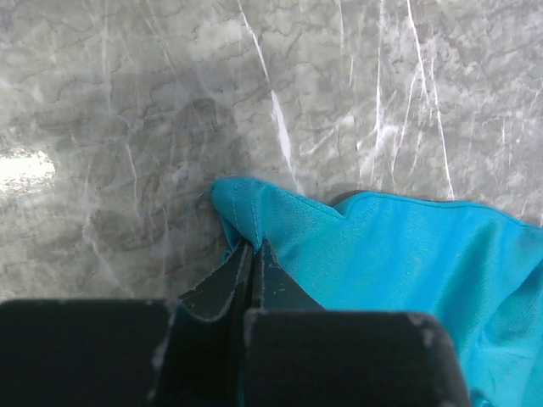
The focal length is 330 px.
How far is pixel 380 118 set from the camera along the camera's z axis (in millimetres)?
180

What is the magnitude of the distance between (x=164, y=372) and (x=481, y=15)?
262 millimetres

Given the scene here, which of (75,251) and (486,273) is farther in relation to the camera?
(486,273)

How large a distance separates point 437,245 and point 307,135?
0.384 ft

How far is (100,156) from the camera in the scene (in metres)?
0.121

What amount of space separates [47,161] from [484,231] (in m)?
0.251

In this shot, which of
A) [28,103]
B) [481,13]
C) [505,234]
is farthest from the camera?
[505,234]

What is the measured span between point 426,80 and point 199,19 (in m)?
0.134

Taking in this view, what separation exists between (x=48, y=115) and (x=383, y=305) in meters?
0.190

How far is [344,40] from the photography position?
0.162 meters

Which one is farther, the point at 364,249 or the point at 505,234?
the point at 505,234

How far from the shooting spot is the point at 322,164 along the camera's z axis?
6.57 inches

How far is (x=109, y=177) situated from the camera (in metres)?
0.124

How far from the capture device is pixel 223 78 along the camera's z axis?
138 mm

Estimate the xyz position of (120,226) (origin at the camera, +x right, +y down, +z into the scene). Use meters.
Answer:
(-0.058, 0.008, 0.128)

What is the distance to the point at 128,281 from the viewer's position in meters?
0.132

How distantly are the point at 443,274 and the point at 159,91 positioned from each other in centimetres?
20.0

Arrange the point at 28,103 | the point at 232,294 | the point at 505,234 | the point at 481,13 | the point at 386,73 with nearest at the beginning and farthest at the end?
1. the point at 232,294
2. the point at 28,103
3. the point at 386,73
4. the point at 481,13
5. the point at 505,234

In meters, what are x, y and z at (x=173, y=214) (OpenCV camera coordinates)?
(-0.040, 0.003, 0.137)

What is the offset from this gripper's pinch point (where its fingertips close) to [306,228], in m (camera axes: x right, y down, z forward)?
(0.023, -0.007, 0.011)

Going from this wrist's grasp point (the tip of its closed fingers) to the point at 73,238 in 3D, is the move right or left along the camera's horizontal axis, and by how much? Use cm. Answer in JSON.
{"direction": "left", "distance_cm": 6.7}

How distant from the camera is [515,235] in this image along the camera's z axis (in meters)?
0.240

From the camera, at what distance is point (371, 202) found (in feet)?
0.589

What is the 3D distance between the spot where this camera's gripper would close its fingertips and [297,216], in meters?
0.023

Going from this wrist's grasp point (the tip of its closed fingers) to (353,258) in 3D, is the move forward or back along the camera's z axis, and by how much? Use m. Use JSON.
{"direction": "forward", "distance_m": 0.032}

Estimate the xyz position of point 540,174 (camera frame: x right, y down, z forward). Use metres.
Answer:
(0.219, -0.025, 0.266)

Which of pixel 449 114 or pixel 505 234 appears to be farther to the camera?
pixel 505 234
